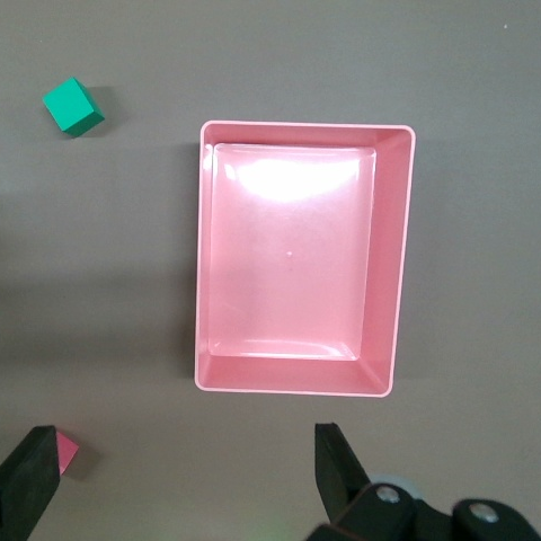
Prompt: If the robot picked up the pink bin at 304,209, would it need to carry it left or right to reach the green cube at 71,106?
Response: left

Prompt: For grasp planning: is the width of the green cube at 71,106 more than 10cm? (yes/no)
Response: No

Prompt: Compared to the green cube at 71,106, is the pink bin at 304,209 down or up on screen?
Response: down

